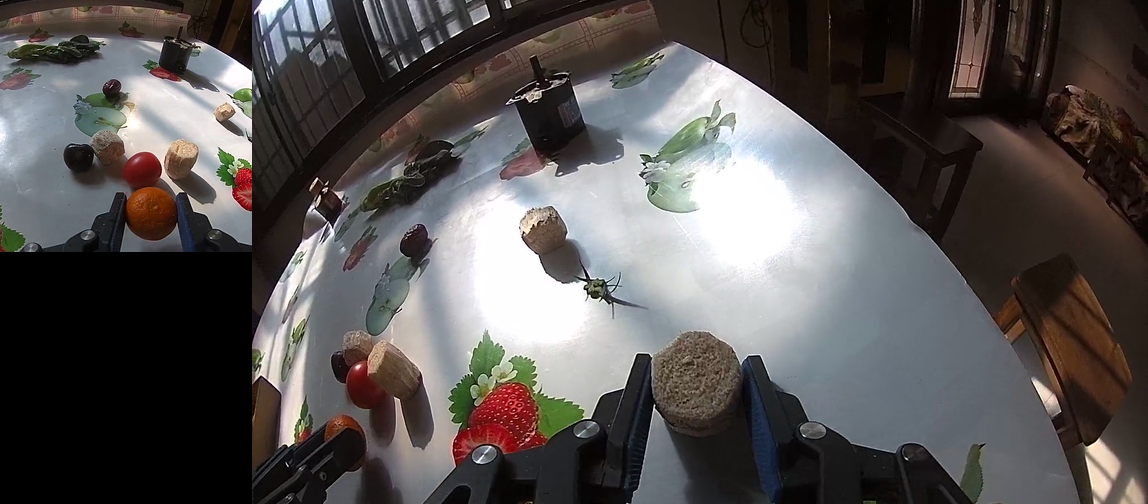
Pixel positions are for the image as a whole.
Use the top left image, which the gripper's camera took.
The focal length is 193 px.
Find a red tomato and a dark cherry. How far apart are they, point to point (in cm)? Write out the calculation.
Red tomato: pixel (142, 169), depth ≈ 15.5 cm
Dark cherry: pixel (78, 156), depth ≈ 15.5 cm
Gap in the image plane ≈ 5.6 cm
Depth gap = 15.5 − 15.5 = 0.0 cm
Total distance = √(gap in the image plane² + depth gap²) = √(5.6² + 0.0²) = 5.6 cm
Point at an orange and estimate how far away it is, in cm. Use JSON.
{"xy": [151, 214], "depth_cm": 10.4}
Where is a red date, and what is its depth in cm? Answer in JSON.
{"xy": [112, 87], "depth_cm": 24.3}
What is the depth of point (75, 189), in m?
0.151
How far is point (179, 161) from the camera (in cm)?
16.4
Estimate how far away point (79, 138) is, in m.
0.192
